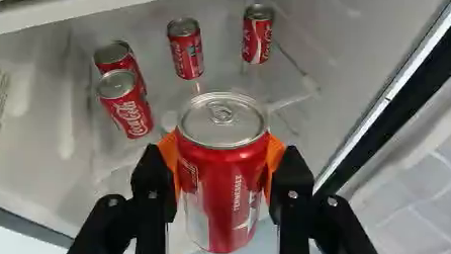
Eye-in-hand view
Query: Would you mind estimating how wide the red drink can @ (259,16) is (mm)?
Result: 52 mm
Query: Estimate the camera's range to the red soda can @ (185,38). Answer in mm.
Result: 401 mm
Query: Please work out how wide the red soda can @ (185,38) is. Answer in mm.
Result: 54 mm
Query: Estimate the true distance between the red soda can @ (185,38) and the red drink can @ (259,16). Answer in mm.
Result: 135 mm
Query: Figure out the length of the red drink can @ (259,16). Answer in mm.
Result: 113 mm
